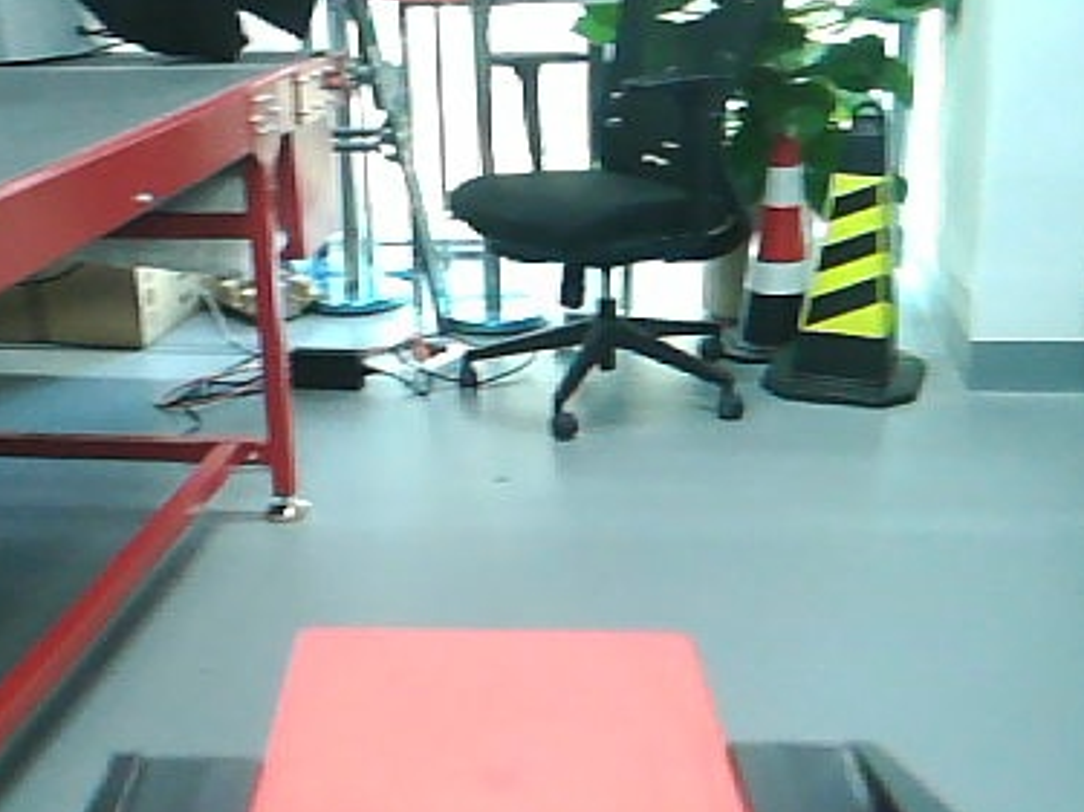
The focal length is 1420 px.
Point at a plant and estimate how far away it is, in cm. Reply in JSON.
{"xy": [828, 62], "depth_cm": 311.6}
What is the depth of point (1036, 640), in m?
2.04
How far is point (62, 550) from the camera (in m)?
2.48
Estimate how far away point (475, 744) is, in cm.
9.7
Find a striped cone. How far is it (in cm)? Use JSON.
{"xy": [781, 258], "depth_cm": 323.3}
